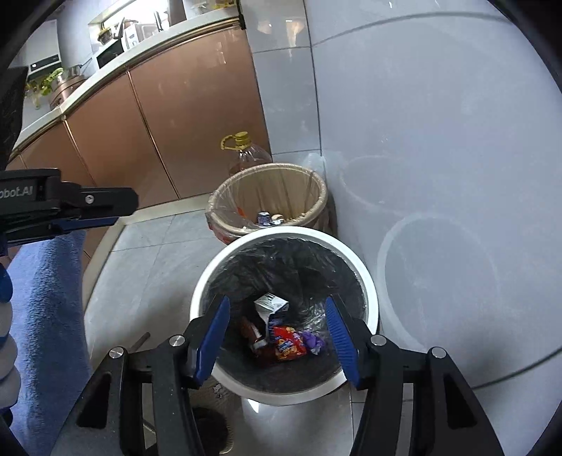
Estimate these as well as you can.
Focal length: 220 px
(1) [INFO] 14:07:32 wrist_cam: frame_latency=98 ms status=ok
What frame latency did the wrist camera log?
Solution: 98 ms
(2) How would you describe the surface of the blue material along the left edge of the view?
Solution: It looks like a textured, slightly mottled fabric.
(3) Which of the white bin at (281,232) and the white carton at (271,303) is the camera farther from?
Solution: The white carton is deeper.
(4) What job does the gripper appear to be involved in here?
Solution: It seems to be handling rubbish at a lined bin, either dropping something in or picking something out.
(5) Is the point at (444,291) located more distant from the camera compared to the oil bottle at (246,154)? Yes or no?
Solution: no
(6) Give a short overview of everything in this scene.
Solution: A dark two-fingered gripper is above a round white-rimmed bin with a dark liner and a few bits of rubbish inside. Another round bin and a bottle with a yellow top are behind it on a grey tiled floor. Brown cabinets run along the left, and a big, smooth pale grey surface fills the right side.
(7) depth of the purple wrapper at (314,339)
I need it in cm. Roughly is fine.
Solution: About 38 centimeters.
